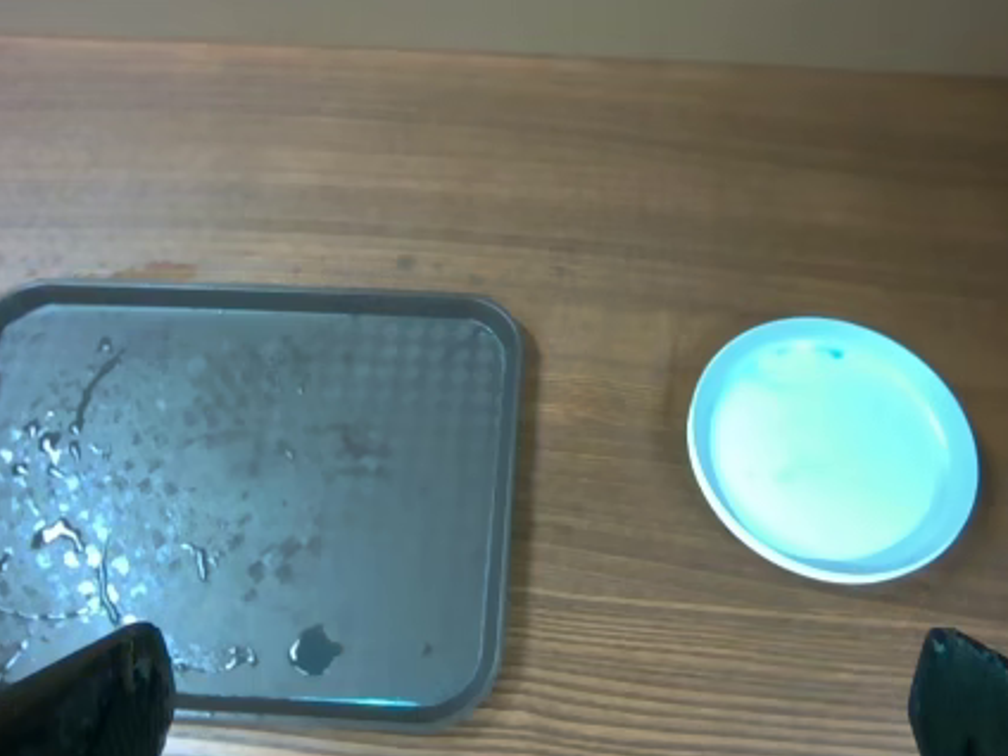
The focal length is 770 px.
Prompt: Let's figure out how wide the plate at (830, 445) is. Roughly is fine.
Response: 0.19 m

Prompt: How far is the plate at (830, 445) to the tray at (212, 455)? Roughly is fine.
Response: 0.42 m

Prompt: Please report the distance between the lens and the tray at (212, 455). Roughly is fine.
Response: 0.53 m

